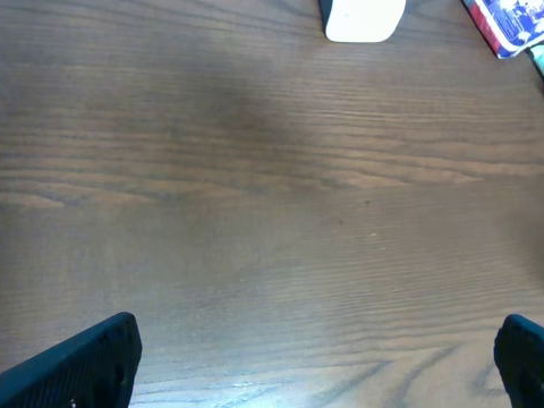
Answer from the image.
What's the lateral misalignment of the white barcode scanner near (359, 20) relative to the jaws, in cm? right 5.0 centimetres
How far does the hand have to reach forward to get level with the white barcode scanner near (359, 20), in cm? 40.1 centimetres
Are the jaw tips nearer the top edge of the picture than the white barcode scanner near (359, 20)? no
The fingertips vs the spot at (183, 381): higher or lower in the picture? higher
